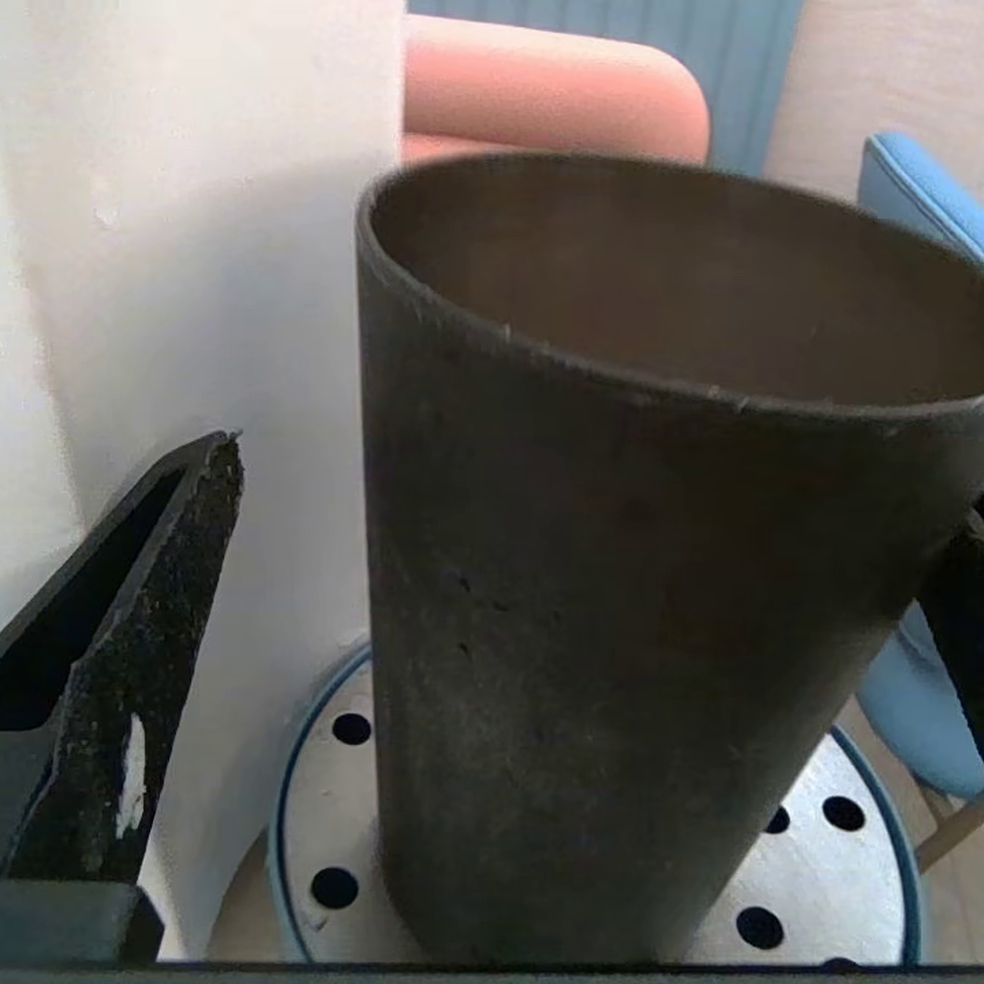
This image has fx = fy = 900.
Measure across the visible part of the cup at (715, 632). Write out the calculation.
Actual size ~ 11.1 cm
Opposite edges: (703, 168), (723, 888)
Size in the image = sqrt((723 - 703)**2 + (888 - 168)**2) = 720 px
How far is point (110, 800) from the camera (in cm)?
8.7
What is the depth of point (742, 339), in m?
0.144
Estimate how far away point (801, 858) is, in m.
0.177
